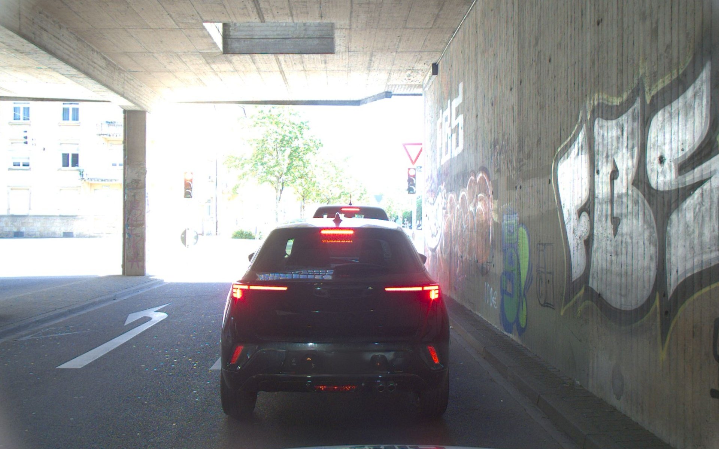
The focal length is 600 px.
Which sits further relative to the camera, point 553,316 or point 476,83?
point 476,83

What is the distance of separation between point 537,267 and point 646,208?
96.8 inches

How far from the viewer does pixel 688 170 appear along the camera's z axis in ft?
12.8

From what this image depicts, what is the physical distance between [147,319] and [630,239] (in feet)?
23.9

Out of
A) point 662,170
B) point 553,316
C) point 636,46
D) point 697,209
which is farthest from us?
point 553,316

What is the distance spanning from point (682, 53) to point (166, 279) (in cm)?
1322

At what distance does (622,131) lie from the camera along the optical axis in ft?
15.7

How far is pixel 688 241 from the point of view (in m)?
3.90

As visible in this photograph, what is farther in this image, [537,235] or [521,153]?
[521,153]

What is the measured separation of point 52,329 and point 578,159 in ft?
23.6

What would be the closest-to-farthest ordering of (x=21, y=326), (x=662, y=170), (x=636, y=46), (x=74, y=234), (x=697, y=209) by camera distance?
(x=697, y=209)
(x=662, y=170)
(x=636, y=46)
(x=21, y=326)
(x=74, y=234)

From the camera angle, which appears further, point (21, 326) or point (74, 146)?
point (74, 146)

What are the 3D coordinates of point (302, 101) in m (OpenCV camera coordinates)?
(-1.83, -3.30, 17.58)

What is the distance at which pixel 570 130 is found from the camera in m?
5.88

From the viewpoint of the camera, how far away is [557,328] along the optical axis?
6.23 metres

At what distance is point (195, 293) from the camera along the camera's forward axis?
500 inches

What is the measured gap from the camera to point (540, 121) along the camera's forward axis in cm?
674

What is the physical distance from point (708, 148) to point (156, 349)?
19.7 ft

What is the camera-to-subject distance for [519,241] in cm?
761

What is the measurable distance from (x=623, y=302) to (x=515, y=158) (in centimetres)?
321

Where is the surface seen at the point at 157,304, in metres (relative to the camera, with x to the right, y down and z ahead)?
(-3.80, 1.46, 11.04)

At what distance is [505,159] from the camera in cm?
819

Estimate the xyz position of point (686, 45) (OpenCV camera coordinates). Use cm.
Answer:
(210, -109, 396)
